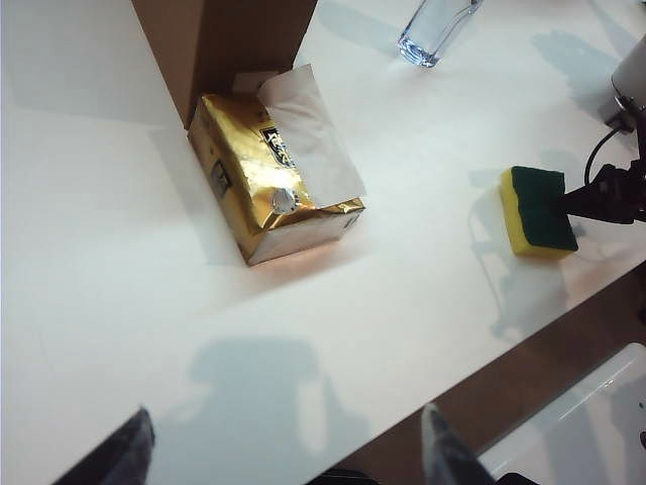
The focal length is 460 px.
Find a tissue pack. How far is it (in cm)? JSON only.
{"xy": [275, 219], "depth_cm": 34.5}
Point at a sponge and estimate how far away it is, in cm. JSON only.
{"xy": [539, 231], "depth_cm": 50.9}
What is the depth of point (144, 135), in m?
0.401
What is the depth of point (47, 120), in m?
0.371
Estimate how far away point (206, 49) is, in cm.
34.6
